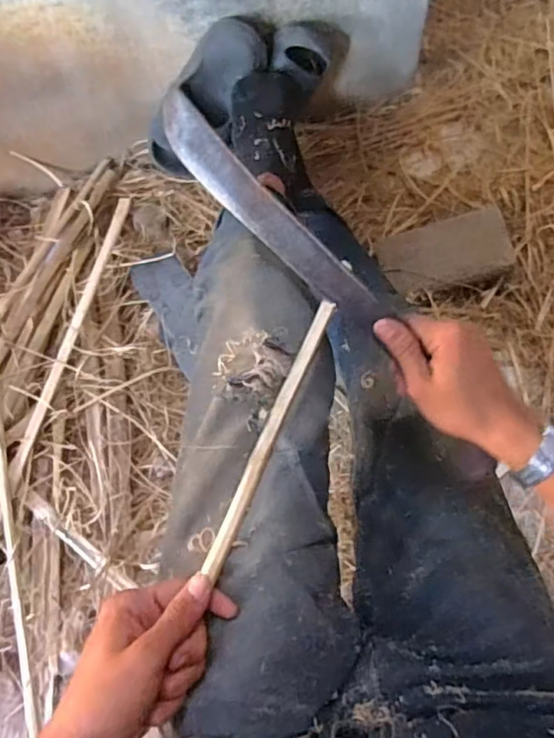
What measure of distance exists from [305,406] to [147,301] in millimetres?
567

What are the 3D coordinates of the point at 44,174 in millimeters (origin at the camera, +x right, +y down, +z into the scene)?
(-421, -357, 1080)

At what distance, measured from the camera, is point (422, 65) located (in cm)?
111.6

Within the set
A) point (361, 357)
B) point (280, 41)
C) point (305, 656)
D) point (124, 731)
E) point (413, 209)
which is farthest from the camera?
point (413, 209)

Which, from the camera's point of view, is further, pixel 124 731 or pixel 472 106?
pixel 472 106

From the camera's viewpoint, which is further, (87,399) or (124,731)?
(87,399)

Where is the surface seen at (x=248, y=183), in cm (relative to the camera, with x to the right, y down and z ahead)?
(-2.0, -14.4, 44.6)

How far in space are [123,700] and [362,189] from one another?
0.87 metres

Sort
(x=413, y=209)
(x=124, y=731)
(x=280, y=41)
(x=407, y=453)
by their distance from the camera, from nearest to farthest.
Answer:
(x=124, y=731) < (x=407, y=453) < (x=280, y=41) < (x=413, y=209)

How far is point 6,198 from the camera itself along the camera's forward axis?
112.5 centimetres

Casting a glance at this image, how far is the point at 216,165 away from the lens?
444 mm

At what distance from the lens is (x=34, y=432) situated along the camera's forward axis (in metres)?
0.90

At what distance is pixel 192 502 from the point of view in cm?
45.3

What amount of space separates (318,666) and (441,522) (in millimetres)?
174

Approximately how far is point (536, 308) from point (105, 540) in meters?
0.74

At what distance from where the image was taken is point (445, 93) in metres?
1.09

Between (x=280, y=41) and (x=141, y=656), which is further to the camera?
(x=280, y=41)

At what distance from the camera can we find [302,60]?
905 mm

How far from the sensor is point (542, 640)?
47.0cm

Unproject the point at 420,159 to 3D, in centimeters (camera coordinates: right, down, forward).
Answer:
(27.3, -39.8, 107.2)

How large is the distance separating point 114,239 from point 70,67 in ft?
0.87

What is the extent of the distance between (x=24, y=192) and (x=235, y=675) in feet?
3.24

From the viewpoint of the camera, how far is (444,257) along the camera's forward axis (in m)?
0.90
